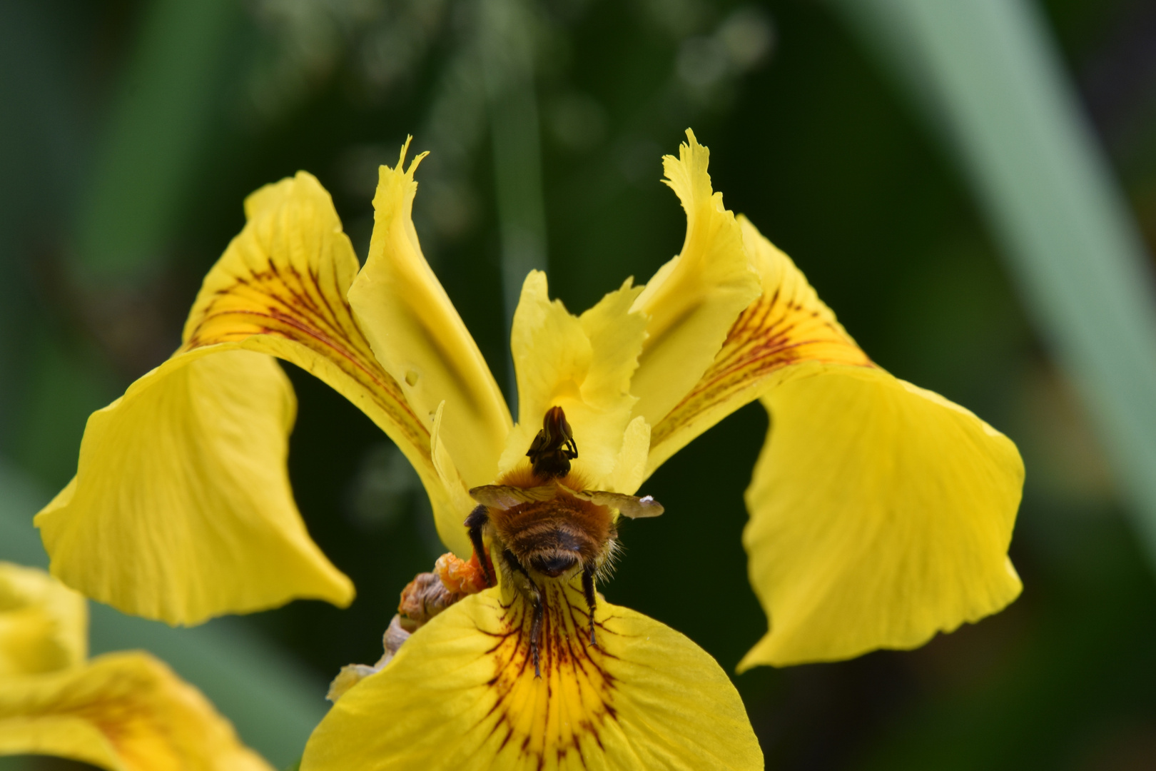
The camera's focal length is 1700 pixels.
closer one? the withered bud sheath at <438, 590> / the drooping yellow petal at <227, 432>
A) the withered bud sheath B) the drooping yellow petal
A) the withered bud sheath
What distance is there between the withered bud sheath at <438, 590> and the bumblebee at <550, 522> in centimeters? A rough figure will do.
1 centimeter.
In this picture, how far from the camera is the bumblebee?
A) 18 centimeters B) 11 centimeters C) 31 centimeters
B) 11 centimeters
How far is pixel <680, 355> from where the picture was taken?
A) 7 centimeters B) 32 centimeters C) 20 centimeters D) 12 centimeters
D) 12 centimeters
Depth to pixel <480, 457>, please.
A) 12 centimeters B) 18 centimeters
A) 12 centimeters
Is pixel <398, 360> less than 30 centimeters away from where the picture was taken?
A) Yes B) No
A) Yes
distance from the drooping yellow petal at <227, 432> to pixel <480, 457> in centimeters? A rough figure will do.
3 centimeters.
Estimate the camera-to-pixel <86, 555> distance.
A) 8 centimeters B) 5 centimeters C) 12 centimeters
C) 12 centimeters
